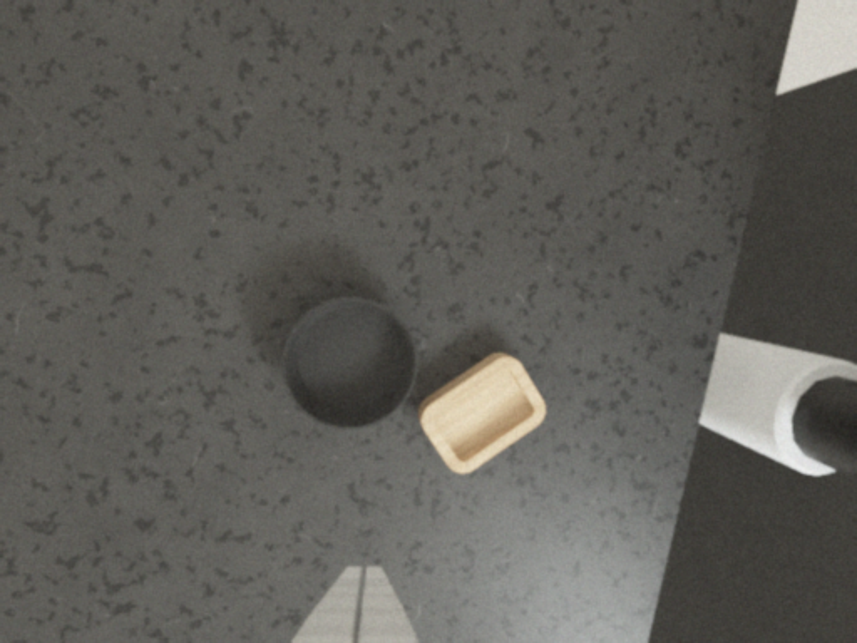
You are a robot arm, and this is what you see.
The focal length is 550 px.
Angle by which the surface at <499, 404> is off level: 0°
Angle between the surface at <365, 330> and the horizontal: 0°
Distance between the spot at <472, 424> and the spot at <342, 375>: 9 cm
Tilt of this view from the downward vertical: 13°
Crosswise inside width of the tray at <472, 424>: 4 cm
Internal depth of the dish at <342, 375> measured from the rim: 2 cm
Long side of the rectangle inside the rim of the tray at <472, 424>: 6 cm
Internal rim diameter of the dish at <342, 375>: 8 cm
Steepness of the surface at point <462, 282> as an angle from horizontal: 0°
